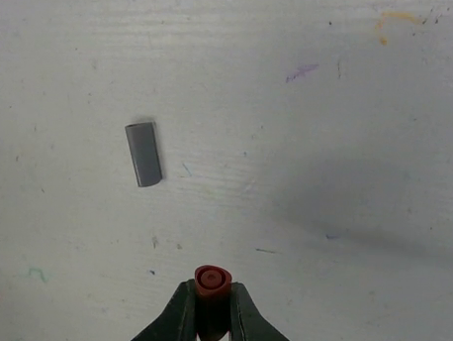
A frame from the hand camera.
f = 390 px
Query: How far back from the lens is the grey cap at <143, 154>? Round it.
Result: roughly 0.19m
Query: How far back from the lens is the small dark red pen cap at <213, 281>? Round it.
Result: roughly 0.13m
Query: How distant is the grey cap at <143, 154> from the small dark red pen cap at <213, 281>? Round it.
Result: roughly 0.08m
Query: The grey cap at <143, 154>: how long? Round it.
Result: roughly 0.03m
